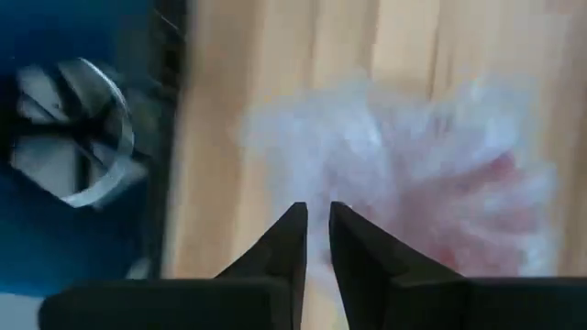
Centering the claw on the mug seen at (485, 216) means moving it 13.1 centimetres right and 5.6 centimetres down.
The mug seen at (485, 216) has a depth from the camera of 21.9 centimetres.
